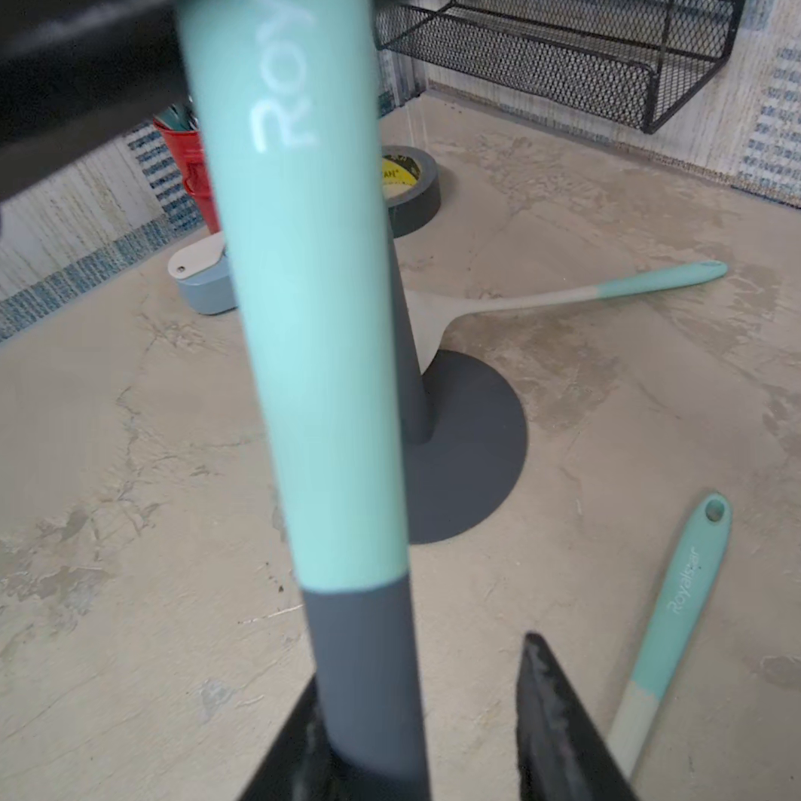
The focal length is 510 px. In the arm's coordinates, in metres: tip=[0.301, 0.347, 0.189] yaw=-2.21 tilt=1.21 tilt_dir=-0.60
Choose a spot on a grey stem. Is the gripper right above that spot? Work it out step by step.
Grey stem: pixel (367, 680)
Where the gripper would land: (443, 674)
Gap right in the image ≈ -0.006 m
Gap up in the image ≈ -0.011 m
Image right, in the arm's axes = (cos(yaw), sin(yaw)) = (cos(-2.21), sin(-2.21)) = (-0.597, -0.803)
Image up, in the arm's axes = (-sin(yaw), cos(yaw)) = (0.803, -0.597)
Move = gap right · image right + gap up · image up = -0.006 · (-0.597, -0.803) + (-0.011) · (0.803, -0.597) = (-0.005, 0.011) m
Target = tip + move = (0.301, 0.347) + (-0.005, 0.011) = (0.296, 0.358) m
Distance to move = √((-0.005)² + 0.011²) = 0.012 m
Lined up (within 0.02 m)? 0.012 < 0.02, so yes
